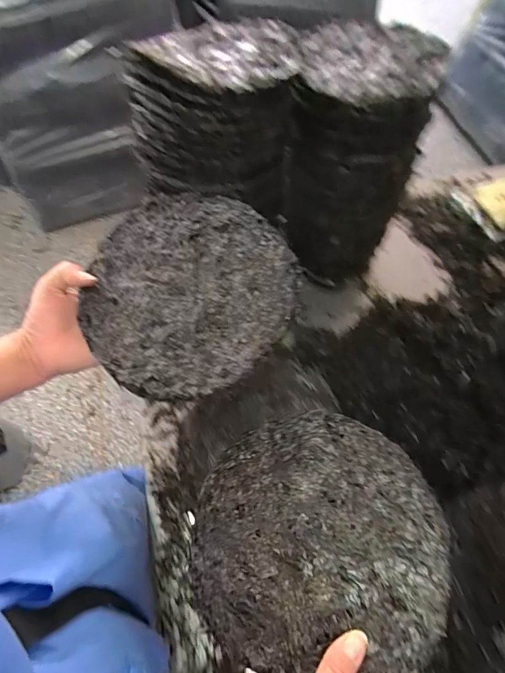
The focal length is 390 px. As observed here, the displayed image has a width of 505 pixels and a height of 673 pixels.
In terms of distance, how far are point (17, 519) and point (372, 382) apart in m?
0.502

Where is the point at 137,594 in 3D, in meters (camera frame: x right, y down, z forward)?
(-0.114, 0.255, 0.387)

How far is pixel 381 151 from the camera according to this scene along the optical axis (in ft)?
1.722

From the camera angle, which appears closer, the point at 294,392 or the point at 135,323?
the point at 135,323

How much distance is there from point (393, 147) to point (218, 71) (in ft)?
0.809

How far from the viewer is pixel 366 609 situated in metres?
0.275

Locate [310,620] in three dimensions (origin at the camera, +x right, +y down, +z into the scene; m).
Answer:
(0.041, 0.203, 0.279)

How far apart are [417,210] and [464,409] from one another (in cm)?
47.8

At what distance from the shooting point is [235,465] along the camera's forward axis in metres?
0.353

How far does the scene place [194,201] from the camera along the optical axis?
15.34 inches

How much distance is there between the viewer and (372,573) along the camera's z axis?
11.29 inches

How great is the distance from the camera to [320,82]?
49.5cm

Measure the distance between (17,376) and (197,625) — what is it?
374 mm

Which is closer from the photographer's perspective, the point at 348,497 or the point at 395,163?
the point at 348,497

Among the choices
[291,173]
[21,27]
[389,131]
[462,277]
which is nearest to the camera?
[389,131]

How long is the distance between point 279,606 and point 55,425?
1325 mm

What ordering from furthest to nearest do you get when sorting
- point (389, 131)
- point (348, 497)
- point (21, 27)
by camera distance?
point (21, 27), point (389, 131), point (348, 497)

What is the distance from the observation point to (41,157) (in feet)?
5.664

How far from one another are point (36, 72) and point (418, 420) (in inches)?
70.82

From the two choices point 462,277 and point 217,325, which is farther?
point 462,277

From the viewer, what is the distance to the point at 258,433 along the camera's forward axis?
365 millimetres

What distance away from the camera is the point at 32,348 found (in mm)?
362

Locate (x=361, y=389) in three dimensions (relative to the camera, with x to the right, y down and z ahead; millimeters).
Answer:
(177, 85, 634)
